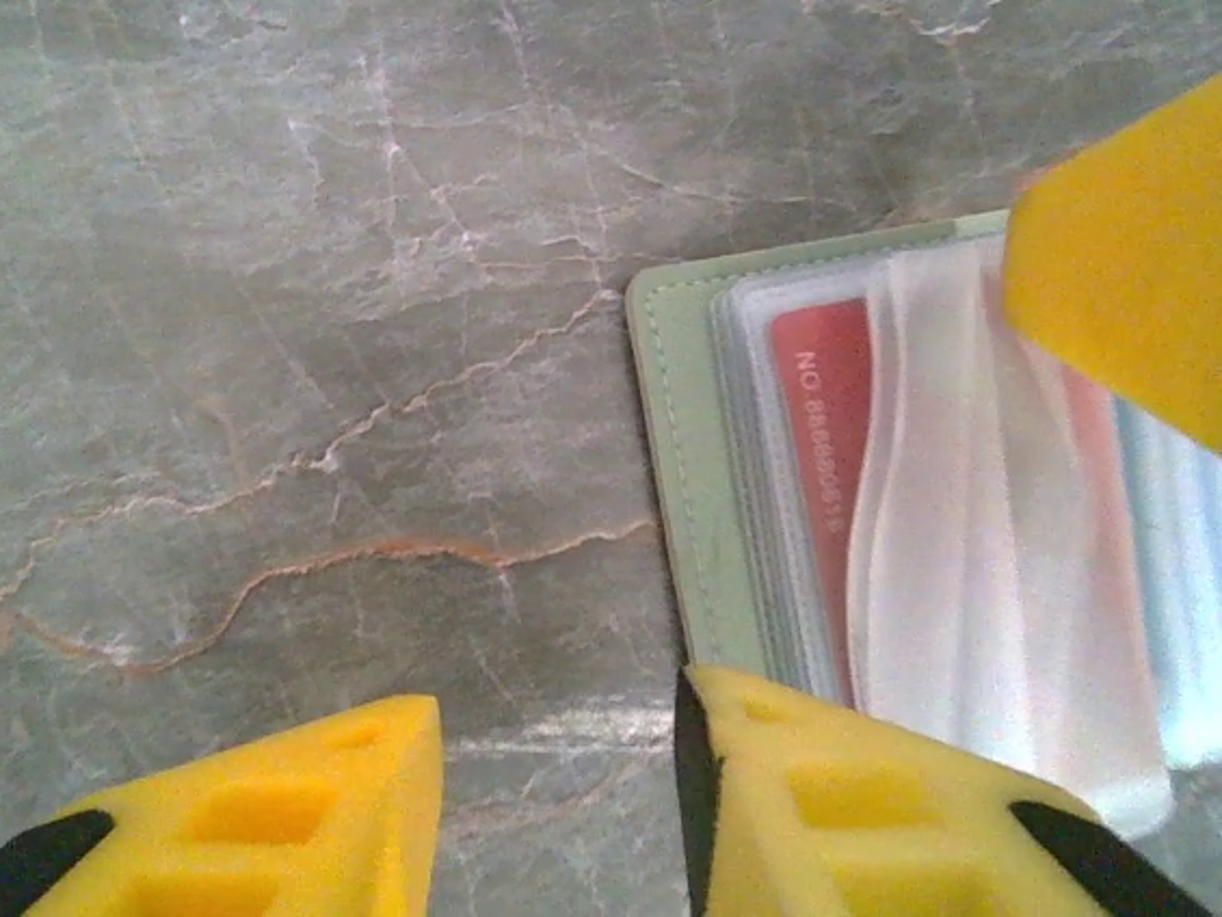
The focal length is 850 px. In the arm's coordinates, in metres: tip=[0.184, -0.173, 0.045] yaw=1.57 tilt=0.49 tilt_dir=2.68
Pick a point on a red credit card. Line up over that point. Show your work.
Red credit card: pixel (818, 342)
Spot straight below the gripper: (499, 621)
Offset right in the image ≈ 0.049 m
Offset up in the image ≈ 0.042 m
Image right, in the arm's axes = (cos(yaw), sin(yaw)) = (cos(1.57), sin(1.57)) = (0.001, 1.000)
Image up, in the arm's axes = (-sin(yaw), cos(yaw)) = (-1.000, 0.001)
Move = offset right * image right + offset up * image up = 0.049 * (0.001, 1.000) + 0.042 * (-1.000, 0.001) = (-0.042, 0.049) m
Goal = tip + move = (0.184, -0.173) + (-0.042, 0.049) = (0.142, -0.124) m
Length of the move = sqrt((-0.042)^2 + 0.049^2) = 0.065 m
Already lined up (within 0.02 m)? 0.065 >= 0.02, so no
